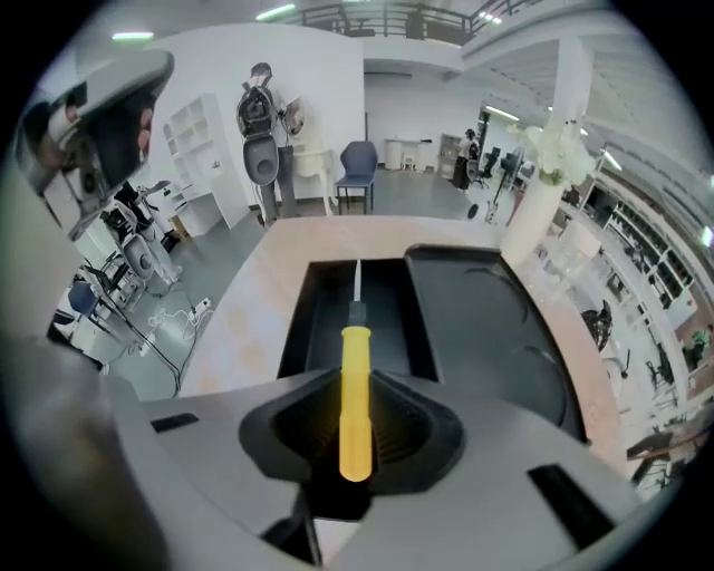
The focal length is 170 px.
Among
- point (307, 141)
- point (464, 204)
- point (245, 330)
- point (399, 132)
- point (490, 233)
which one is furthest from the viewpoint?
point (399, 132)

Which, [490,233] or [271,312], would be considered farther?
[490,233]

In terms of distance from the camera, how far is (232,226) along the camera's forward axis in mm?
2247

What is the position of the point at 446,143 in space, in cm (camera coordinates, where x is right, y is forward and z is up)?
(247.1, 359.3, 406.9)

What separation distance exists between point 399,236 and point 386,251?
7.0cm

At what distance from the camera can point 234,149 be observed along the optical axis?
1742 millimetres

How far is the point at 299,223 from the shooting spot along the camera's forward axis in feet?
1.484

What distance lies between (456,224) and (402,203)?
7.798ft

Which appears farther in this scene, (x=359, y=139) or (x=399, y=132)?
(x=399, y=132)

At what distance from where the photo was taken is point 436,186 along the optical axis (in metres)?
3.234

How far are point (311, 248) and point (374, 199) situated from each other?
2.608 m

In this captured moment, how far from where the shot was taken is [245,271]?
32.5 centimetres

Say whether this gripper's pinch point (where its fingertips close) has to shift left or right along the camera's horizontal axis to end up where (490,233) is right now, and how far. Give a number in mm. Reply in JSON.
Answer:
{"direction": "right", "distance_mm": 401}

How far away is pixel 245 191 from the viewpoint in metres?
2.285

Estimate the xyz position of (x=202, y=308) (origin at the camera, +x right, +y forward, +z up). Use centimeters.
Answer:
(-147.3, 123.6, -20.3)

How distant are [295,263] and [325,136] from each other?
7.740 ft

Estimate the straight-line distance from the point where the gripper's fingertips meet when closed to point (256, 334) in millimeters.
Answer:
197

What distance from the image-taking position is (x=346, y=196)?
2225 mm

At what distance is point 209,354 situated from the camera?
20.4 centimetres

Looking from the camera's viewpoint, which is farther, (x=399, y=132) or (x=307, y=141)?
(x=399, y=132)

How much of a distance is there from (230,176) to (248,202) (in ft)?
1.799

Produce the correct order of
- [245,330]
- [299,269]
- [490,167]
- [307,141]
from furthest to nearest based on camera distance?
1. [490,167]
2. [307,141]
3. [299,269]
4. [245,330]

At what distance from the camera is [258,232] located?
2051 millimetres

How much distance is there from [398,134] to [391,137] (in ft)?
0.753

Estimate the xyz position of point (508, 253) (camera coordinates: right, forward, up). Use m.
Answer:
(0.345, 0.312, 0.077)

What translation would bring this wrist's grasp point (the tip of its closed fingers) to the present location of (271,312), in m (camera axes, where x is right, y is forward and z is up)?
(-0.137, 0.149, 0.010)
